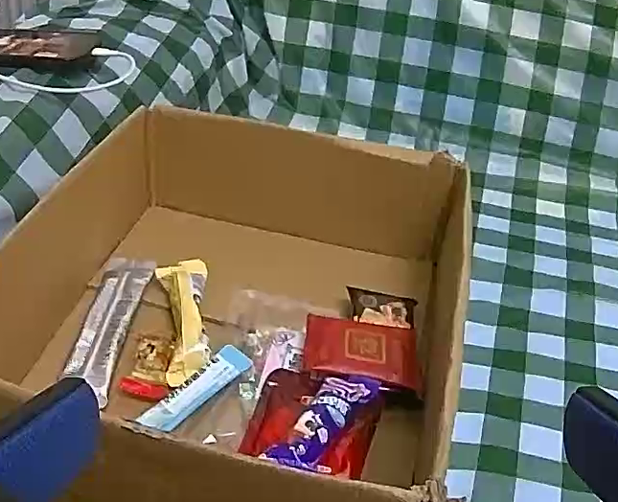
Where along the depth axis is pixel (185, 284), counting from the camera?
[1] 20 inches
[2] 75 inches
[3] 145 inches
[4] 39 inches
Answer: 1
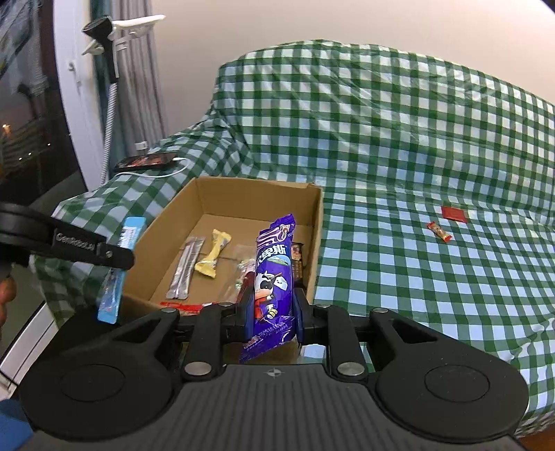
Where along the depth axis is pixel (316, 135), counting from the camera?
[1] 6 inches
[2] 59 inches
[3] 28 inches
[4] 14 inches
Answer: 3
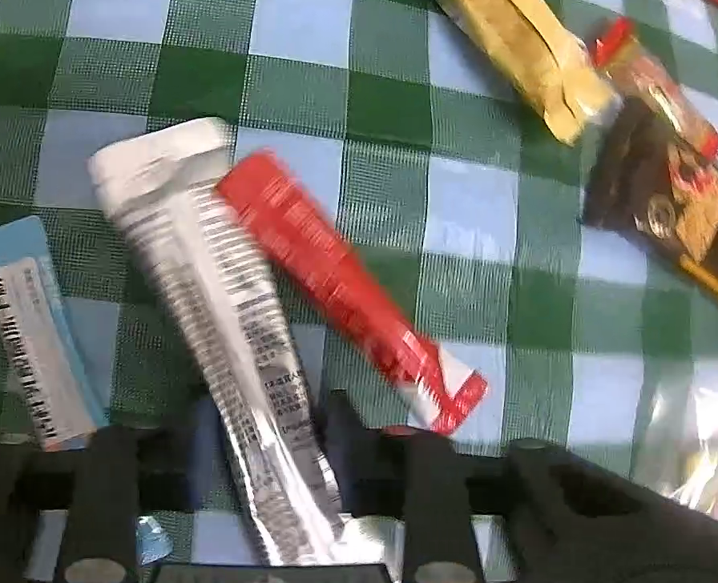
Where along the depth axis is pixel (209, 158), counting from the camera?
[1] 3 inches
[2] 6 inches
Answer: 2
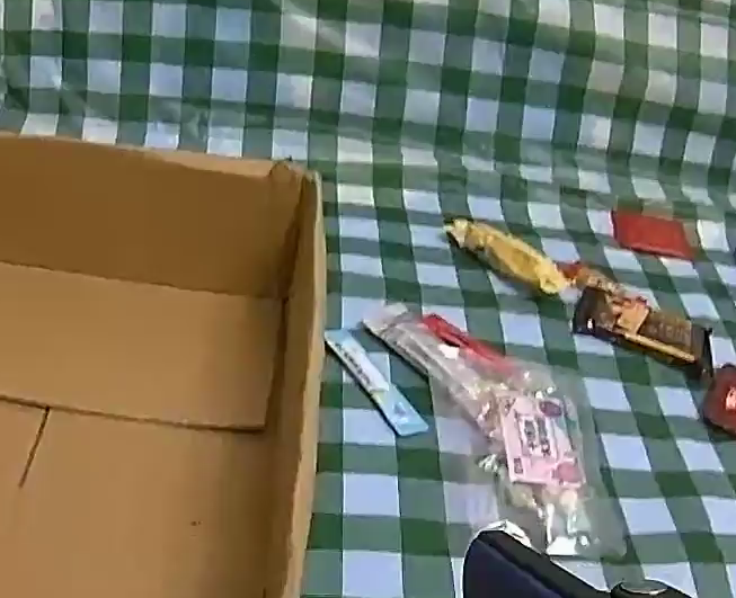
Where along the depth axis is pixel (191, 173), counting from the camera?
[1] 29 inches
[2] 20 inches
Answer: 2
